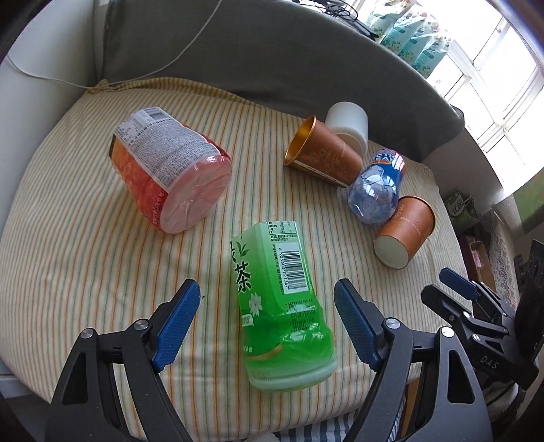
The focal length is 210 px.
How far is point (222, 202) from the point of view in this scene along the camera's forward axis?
212 mm

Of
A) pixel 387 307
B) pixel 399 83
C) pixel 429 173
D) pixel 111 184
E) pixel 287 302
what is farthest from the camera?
pixel 429 173

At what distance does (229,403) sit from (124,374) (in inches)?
3.57

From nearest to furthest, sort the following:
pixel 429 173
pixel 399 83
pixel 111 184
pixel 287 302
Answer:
pixel 287 302
pixel 111 184
pixel 399 83
pixel 429 173

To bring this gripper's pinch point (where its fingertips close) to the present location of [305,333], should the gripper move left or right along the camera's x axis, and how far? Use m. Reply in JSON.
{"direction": "right", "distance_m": 0.022}

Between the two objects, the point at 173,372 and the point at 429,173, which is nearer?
the point at 173,372

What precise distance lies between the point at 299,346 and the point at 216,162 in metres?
0.133

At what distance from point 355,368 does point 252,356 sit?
13.1 centimetres

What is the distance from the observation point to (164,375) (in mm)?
121

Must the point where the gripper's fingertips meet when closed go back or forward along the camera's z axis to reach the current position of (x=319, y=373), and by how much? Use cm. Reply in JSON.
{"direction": "back", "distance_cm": 2.9}

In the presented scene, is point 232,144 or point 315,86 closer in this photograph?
point 232,144

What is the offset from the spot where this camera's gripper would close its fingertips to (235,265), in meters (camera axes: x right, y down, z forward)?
(-0.024, -0.005, 0.021)

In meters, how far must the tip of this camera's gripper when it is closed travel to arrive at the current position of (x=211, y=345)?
0.078

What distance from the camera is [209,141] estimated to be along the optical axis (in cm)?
14.7

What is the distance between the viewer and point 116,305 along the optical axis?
13.3cm

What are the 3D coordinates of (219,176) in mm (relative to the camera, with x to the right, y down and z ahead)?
(-40, -39, 162)

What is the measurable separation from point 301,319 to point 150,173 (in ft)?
0.445

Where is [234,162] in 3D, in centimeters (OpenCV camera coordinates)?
(-4.1, -7.5, 24.1)

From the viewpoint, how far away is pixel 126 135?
12.9cm

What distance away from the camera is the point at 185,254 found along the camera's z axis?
174 millimetres

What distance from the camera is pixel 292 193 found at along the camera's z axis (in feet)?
0.803

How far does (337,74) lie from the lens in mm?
291

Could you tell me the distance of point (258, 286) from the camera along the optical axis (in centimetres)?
13.2

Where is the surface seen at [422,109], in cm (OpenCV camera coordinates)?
(34.7, -26.2, 32.1)

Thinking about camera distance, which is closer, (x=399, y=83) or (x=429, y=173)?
(x=399, y=83)

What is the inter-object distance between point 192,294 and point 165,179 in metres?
0.073

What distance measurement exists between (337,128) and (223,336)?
0.273 m
